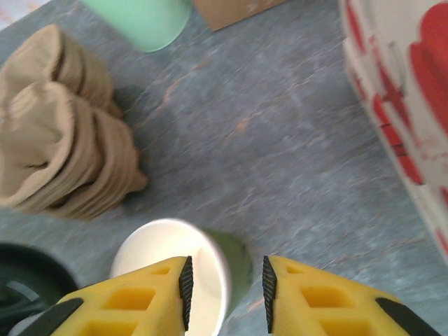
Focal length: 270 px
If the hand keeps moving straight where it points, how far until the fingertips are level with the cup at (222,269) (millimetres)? 52
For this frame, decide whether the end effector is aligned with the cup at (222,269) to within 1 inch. No
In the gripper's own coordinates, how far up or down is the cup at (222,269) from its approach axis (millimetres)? 56 down
